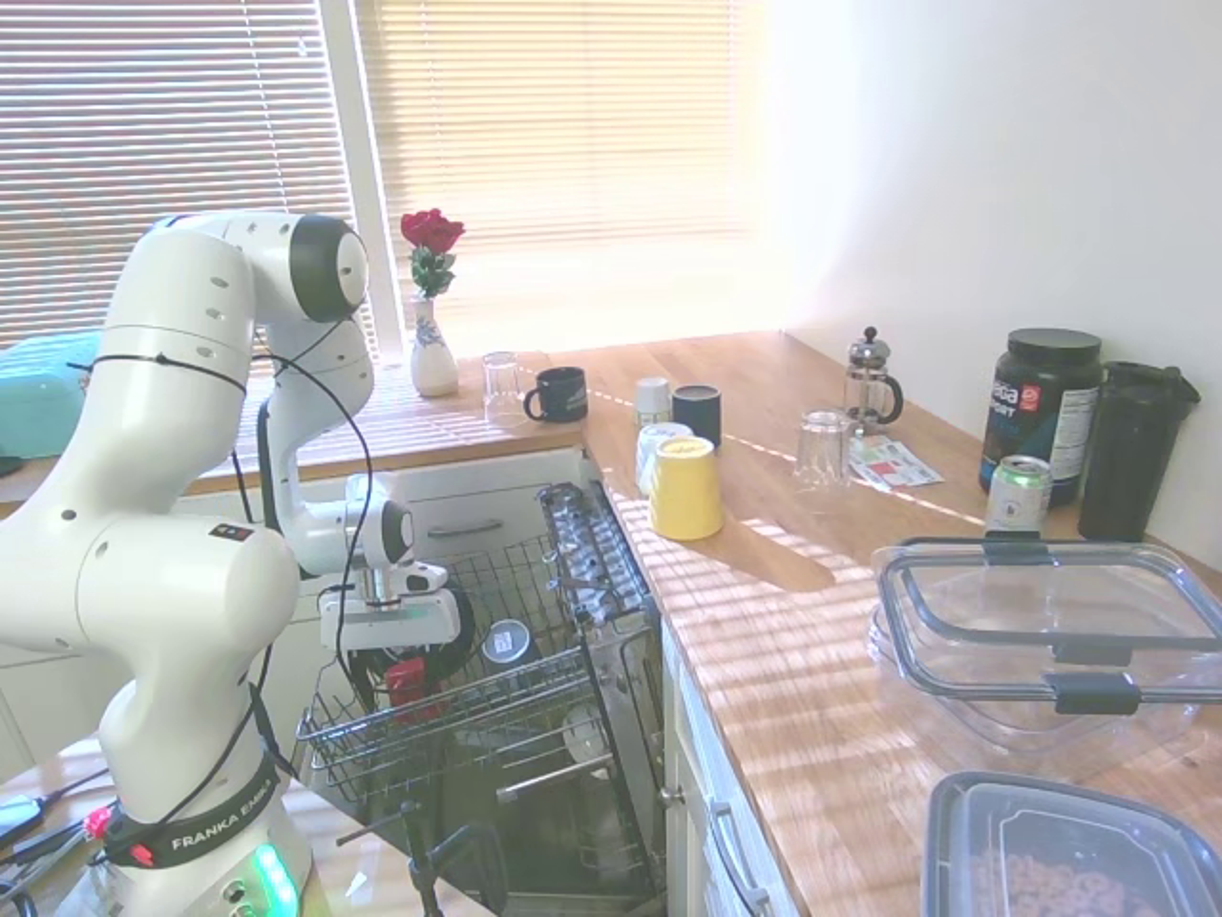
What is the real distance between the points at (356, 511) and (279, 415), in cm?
16.7
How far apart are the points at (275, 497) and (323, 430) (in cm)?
11.6
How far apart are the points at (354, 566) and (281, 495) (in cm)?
13.1
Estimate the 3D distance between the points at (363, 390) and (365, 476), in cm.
21.3
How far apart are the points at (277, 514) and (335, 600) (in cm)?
20.6
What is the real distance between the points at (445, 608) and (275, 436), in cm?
34.5
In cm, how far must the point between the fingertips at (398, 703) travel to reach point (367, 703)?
4.3
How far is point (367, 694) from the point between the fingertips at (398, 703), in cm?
4.6
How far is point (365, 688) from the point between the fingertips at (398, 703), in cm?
5.2
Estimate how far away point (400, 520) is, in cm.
99.2
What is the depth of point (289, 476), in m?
0.922
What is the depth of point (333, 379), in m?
0.842
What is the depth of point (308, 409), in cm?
85.8
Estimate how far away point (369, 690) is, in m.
1.107
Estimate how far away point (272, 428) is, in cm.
87.7
